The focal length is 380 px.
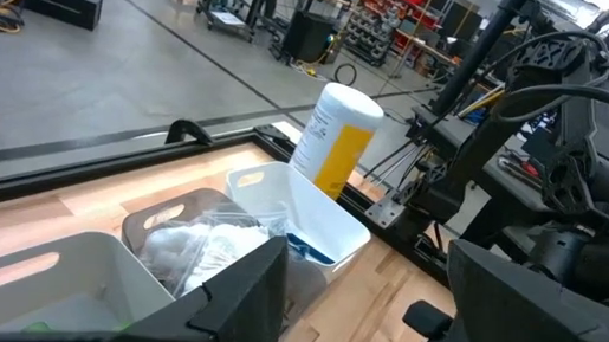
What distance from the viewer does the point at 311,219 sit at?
0.61 metres

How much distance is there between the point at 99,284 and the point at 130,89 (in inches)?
100.22

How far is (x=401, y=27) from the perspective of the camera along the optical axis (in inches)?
192.58

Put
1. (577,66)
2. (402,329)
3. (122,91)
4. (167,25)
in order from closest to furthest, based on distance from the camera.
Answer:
(577,66) < (402,329) < (122,91) < (167,25)

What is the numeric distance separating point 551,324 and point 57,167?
0.58 meters

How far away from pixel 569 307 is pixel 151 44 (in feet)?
12.56

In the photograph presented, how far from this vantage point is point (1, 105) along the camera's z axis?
2003 mm

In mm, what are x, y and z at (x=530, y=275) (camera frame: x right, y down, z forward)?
(48, 22, 76)

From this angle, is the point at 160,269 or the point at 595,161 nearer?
the point at 595,161

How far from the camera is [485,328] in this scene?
0.08m

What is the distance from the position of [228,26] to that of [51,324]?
4258 millimetres

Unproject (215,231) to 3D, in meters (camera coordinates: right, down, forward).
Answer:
(-0.098, 0.068, 0.435)

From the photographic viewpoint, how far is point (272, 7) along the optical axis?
458.6cm

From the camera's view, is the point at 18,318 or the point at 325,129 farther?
the point at 325,129

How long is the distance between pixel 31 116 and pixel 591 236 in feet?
7.79

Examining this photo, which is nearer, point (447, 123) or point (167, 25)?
point (447, 123)

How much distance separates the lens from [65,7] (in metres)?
3.02

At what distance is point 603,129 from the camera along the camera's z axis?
0.32 metres

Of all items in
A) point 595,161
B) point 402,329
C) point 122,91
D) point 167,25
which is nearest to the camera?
point 595,161

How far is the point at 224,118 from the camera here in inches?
111.53

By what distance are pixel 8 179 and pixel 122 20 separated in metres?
3.70

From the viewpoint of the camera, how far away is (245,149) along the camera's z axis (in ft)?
2.56

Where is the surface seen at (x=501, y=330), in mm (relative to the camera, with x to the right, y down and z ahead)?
(41, 33, 74)
